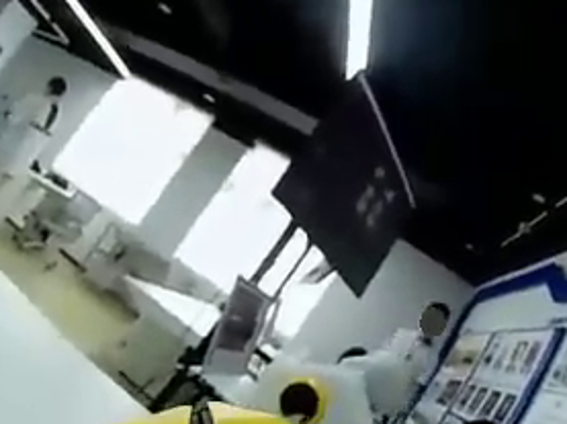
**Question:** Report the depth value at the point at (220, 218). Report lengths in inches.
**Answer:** It's roughly 201.5 in from the lens.

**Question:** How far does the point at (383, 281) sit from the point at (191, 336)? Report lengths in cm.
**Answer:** About 313.3 cm, straight-line.

